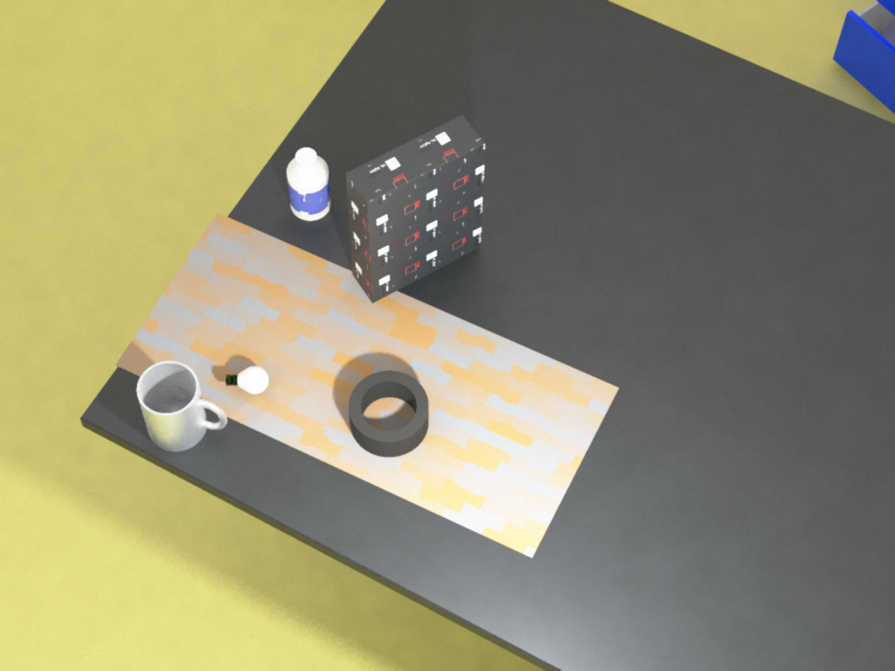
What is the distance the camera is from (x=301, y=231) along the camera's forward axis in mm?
2710

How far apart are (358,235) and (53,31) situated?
155.7 cm

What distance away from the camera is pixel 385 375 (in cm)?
253.9

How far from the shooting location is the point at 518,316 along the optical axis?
8.671 feet

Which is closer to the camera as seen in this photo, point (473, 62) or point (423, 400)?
point (423, 400)

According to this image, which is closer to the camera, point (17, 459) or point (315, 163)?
point (315, 163)

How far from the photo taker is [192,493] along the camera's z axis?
10.931 feet

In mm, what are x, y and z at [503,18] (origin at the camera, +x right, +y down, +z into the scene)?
(87, -497, 2906)

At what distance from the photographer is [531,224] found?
2.719 m

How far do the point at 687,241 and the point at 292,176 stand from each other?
582 millimetres

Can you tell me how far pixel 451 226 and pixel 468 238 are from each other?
6.1cm

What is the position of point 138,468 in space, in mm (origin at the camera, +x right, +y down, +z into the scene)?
(-559, 241, 3354)

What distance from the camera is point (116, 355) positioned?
3.468 metres

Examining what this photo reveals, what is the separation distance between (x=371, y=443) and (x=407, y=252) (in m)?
0.279

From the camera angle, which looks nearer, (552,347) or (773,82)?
(552,347)

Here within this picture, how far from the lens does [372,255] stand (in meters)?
2.540

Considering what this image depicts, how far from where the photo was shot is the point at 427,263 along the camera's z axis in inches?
104.21
